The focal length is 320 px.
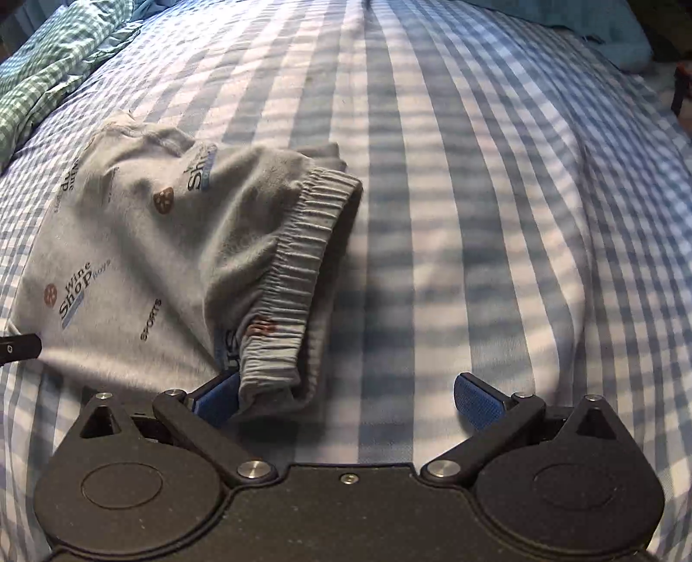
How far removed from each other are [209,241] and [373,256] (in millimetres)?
96

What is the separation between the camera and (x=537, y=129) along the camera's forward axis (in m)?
0.24

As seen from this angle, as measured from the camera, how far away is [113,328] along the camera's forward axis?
0.16m

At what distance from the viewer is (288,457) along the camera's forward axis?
150mm

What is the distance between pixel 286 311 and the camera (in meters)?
0.14

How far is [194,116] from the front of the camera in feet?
0.86

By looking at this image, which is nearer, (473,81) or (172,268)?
(172,268)

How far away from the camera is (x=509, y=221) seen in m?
0.20

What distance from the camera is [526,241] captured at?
0.639 ft

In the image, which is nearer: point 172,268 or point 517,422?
point 517,422

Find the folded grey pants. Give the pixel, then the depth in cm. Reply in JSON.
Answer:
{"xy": [142, 255], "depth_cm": 16.3}

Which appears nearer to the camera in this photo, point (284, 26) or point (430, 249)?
point (430, 249)

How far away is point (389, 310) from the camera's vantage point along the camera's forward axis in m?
0.18

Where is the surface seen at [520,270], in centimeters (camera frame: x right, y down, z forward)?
(10.8, -1.8, 18.5)

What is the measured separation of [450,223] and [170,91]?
36.8 centimetres

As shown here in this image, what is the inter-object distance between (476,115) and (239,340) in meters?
0.28

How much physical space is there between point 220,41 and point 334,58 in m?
0.22

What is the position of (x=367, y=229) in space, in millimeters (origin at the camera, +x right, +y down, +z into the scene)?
(11, -44, 202)
